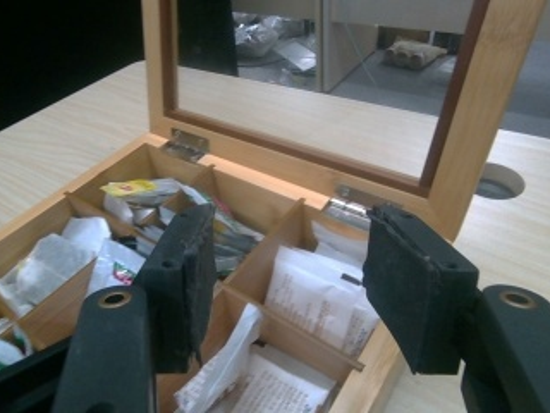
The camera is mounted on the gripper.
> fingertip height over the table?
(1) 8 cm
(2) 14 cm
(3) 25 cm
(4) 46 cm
(2)
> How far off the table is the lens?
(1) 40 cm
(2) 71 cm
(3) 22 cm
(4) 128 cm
(3)
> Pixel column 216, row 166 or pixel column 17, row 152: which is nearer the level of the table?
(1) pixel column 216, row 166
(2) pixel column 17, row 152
(2)
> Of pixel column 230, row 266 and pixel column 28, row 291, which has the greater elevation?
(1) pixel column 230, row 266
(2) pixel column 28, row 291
(1)
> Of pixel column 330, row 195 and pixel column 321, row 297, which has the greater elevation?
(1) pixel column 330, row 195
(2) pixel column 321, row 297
(1)
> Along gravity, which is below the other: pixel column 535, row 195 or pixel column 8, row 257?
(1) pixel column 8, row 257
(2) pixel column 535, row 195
(2)
